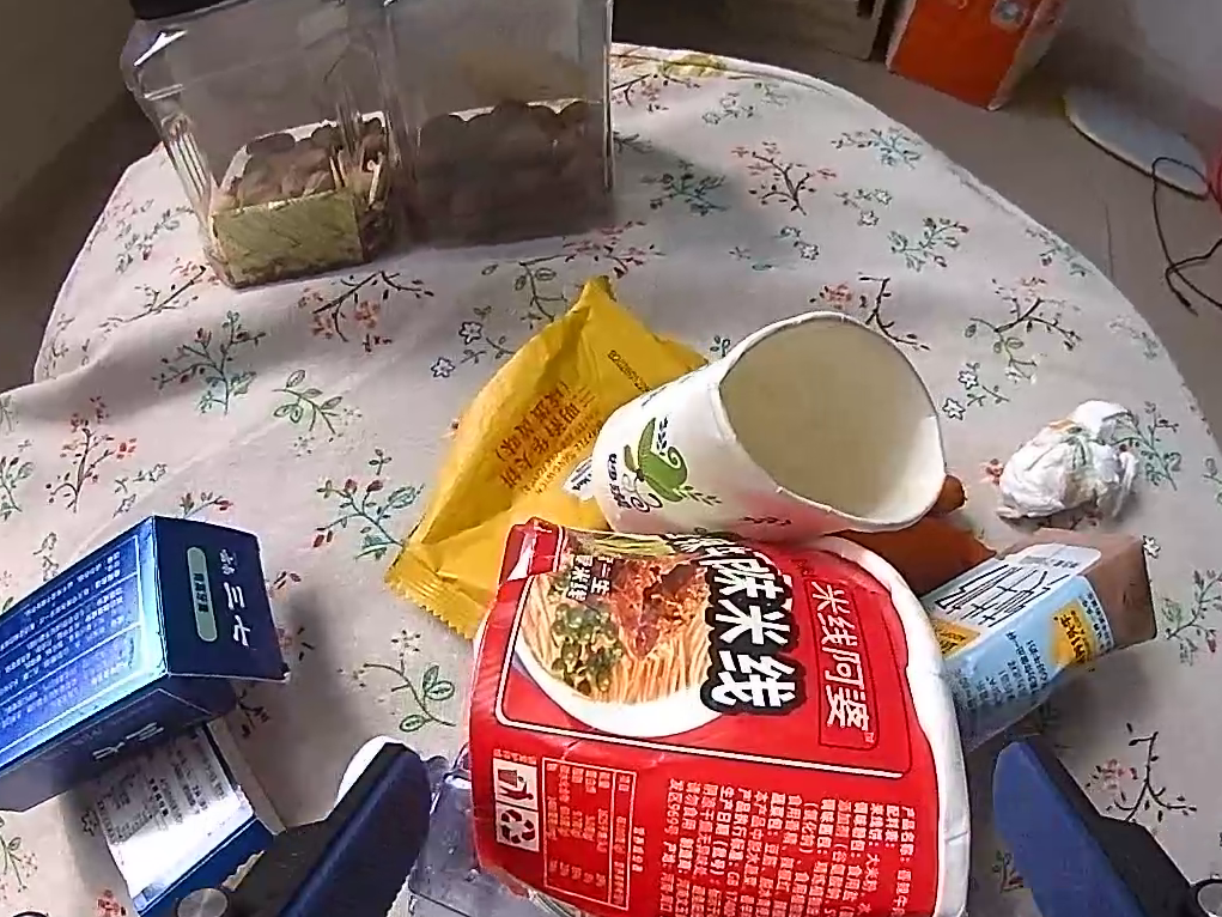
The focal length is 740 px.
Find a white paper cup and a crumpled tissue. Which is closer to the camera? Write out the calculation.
White paper cup: at (788, 430), depth ~ 16.4 cm
Crumpled tissue: at (1069, 460), depth ~ 24.4 cm
Compare the depths: 16.4 < 24.4
Answer: white paper cup
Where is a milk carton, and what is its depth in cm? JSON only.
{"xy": [1051, 621], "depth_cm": 17.9}
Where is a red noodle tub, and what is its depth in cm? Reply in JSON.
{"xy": [716, 741], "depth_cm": 11.7}
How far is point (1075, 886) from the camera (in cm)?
7.8
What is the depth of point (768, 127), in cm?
34.7
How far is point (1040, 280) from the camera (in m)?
0.328
